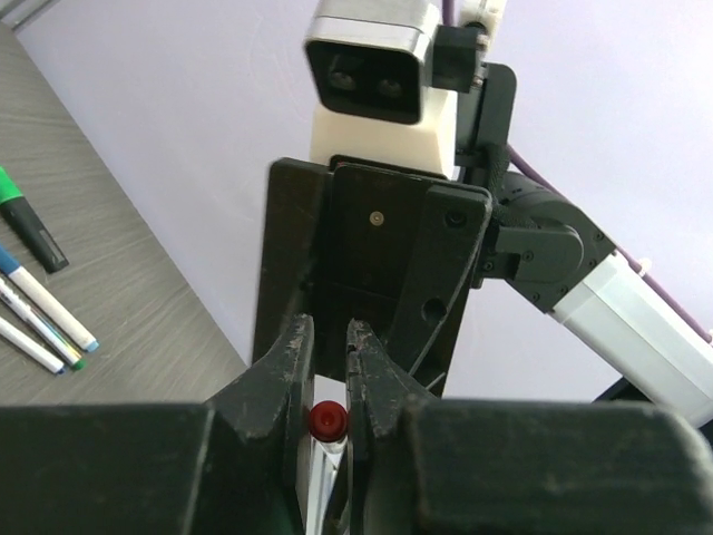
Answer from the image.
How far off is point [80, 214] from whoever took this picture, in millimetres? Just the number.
521
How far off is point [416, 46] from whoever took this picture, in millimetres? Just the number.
147
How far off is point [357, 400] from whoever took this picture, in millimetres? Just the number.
86
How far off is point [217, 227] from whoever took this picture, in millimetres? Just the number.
672
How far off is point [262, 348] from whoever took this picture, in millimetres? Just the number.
176
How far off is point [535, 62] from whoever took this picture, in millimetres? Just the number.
643
